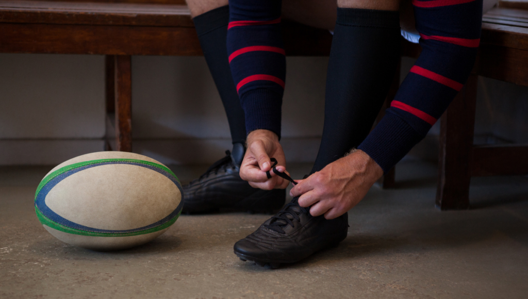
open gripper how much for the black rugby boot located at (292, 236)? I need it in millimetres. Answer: 106 millimetres
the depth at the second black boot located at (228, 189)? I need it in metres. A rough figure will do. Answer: 1.69 metres
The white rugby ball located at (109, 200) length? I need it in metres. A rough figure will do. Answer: 0.28 metres
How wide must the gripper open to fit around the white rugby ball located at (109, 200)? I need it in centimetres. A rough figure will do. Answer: 18 centimetres
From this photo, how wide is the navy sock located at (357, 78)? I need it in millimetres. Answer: 116 millimetres
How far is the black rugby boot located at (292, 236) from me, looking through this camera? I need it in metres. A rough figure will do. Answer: 1.40 metres
